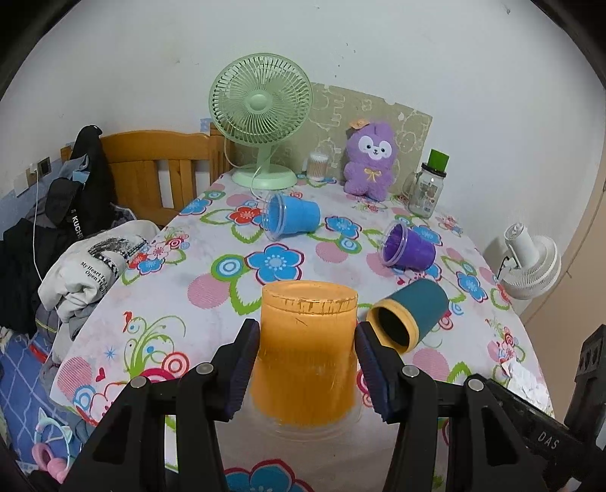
(1) If the two objects were actually the same size, which would look smaller in the image, the green desk fan or the orange cup at pixel 307,352?
Solution: the green desk fan
(2) If the only one of the orange cup at pixel 307,352 and the purple plush toy left unmoved is the one nearest the lens, is the purple plush toy left unmoved?
Solution: no
(3) If I put my fingers on the right side of the blue cup at pixel 294,221, from the camera's view, are they between the blue cup at pixel 294,221 and the green lid?
Solution: yes
(4) When the purple cup at pixel 409,252 is pulled away from the green desk fan, which side of the purple cup at pixel 409,252 goes last, right or left?
Solution: left
(5) If a detector's box for the purple plush toy landed squarely on the green desk fan, is the box displaced to the left or right of where it belongs?
Solution: left
(6) As a diptych made by cutting this image in two, which panel omits the purple cup at pixel 409,252, right or left?
Solution: left
